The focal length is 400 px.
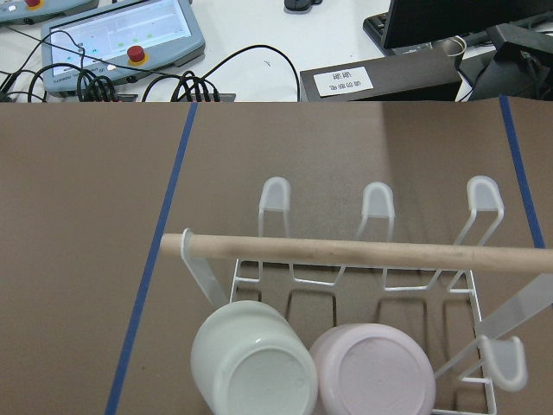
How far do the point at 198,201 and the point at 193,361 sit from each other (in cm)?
23.2

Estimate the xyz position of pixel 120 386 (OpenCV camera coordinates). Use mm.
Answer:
(-142, 163, 362)

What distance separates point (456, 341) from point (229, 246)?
0.249 m

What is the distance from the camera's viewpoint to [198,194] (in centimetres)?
46.8

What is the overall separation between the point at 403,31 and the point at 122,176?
0.396 m

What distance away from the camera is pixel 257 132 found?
0.510m

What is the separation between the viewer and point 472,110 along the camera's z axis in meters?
0.501

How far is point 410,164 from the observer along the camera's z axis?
0.466 metres

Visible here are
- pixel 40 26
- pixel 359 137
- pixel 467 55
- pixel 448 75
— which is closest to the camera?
pixel 359 137

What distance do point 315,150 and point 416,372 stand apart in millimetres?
323

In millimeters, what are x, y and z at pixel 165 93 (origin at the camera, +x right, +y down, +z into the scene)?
(-197, -197, 702)

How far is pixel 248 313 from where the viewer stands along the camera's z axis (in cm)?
26.3

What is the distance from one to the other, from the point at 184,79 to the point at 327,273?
14.81 inches

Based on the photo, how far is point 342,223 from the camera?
432 mm

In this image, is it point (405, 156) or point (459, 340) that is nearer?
point (459, 340)

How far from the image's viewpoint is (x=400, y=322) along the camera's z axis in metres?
0.371

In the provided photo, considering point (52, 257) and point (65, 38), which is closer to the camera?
point (52, 257)

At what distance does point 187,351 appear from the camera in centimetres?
37.4

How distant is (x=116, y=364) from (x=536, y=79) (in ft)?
2.223

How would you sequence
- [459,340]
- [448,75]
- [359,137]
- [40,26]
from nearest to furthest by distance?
[459,340] < [359,137] < [448,75] < [40,26]

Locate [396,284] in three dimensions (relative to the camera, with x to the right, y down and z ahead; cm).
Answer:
(11.6, 7.6, 39.2)

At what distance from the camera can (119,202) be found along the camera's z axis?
470 millimetres
